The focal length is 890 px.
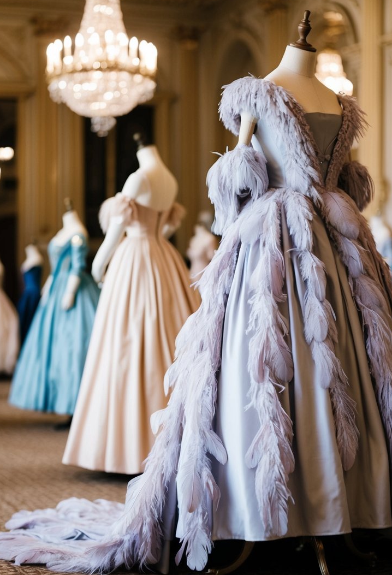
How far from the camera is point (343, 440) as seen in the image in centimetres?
237

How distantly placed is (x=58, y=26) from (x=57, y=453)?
727 cm

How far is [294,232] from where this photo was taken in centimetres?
252

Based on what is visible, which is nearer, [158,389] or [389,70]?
[158,389]

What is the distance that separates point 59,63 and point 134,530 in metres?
4.94

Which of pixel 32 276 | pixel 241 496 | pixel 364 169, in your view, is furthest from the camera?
pixel 32 276

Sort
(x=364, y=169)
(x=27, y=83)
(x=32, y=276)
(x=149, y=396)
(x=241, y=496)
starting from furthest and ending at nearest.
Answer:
(x=27, y=83) > (x=32, y=276) > (x=149, y=396) > (x=364, y=169) > (x=241, y=496)

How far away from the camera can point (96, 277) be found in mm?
4278

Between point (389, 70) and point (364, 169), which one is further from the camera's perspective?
point (389, 70)

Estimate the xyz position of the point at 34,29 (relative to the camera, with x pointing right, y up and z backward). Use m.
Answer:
(-1.97, 3.14, -10.84)

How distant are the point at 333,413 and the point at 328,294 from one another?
1.16 ft

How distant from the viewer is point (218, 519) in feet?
7.81

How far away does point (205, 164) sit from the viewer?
37.0ft

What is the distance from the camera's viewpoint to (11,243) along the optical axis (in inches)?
444

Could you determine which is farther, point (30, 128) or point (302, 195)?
point (30, 128)

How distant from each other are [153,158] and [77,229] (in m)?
1.68

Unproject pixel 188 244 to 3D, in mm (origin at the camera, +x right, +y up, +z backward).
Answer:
(-94, 541, -11276)

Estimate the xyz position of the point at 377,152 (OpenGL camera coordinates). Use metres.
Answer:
(1.63, 1.21, -7.96)

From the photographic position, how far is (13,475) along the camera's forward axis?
4212 mm

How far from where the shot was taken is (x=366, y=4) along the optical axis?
802cm

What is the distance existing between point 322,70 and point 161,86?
2771 mm

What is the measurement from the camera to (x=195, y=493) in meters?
2.36

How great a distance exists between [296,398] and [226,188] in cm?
64
